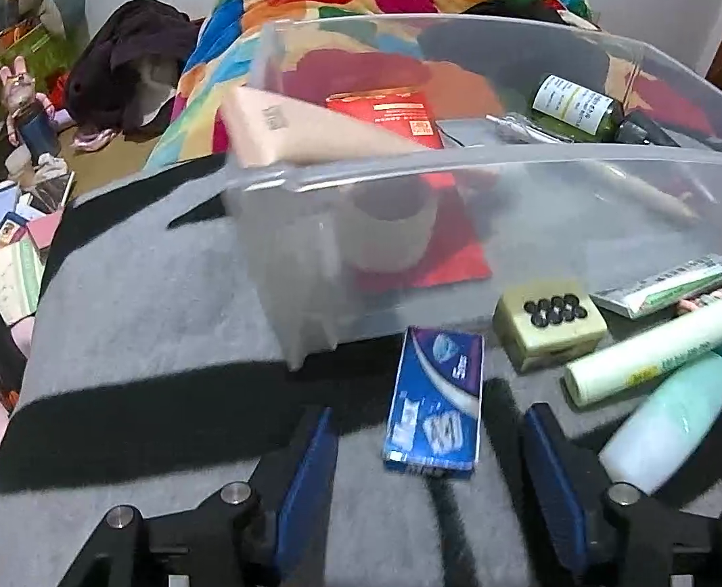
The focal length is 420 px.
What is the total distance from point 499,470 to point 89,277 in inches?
7.84

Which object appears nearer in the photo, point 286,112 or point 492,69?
point 286,112

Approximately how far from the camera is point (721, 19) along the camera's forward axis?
121.5 cm

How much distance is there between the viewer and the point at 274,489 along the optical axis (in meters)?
0.081

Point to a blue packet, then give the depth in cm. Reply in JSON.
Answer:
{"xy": [436, 399], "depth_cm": 12.2}

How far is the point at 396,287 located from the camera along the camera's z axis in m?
0.126

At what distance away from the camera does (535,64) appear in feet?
0.713

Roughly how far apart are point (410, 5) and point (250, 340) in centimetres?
72.9

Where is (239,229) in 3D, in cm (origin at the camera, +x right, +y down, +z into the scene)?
(-2.8, -1.5, 9.3)

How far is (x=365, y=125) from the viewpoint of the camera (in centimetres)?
12.2

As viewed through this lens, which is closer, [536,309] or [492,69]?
[536,309]

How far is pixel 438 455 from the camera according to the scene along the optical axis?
0.364 feet

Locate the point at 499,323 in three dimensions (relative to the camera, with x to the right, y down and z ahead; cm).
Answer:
(4.9, 1.1, 14.2)

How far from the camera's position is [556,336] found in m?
0.124

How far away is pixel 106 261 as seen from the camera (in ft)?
0.596

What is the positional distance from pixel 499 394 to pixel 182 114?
1.681 ft

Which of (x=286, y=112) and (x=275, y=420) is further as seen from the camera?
(x=275, y=420)

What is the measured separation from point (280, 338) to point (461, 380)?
0.193ft

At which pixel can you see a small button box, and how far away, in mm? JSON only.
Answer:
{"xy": [549, 321], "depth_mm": 127}

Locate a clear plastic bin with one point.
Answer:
(499, 176)
